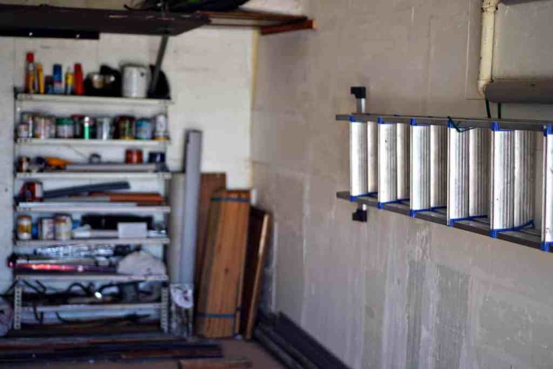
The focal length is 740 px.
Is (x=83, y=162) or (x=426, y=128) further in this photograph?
(x=83, y=162)

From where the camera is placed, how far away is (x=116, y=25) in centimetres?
454

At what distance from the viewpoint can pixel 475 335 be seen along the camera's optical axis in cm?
292

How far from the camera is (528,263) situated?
260 centimetres

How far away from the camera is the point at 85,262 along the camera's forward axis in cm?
541

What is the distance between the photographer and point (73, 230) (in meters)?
5.32

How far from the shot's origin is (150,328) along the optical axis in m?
5.46

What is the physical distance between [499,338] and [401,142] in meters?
0.89

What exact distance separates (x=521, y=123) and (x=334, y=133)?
1.98m

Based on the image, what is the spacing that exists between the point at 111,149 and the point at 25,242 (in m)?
0.94

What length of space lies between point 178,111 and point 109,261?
1.26 metres

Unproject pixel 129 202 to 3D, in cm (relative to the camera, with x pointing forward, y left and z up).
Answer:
(542, 107, -13)

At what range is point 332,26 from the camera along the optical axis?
4285 mm

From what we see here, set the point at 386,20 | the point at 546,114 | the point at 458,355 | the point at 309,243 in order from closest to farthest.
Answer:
the point at 546,114
the point at 458,355
the point at 386,20
the point at 309,243

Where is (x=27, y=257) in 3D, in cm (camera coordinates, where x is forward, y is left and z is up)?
(534, 179, -53)

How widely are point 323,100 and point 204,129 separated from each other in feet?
5.30

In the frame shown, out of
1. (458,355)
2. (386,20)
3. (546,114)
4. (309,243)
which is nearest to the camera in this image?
(546,114)

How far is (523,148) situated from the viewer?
2488mm

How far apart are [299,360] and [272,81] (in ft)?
6.55

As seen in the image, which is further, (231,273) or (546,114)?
(231,273)

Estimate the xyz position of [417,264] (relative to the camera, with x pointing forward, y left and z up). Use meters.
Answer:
(3.36, -0.64, -0.36)

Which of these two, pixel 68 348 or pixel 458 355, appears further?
pixel 68 348

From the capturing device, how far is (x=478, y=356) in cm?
290
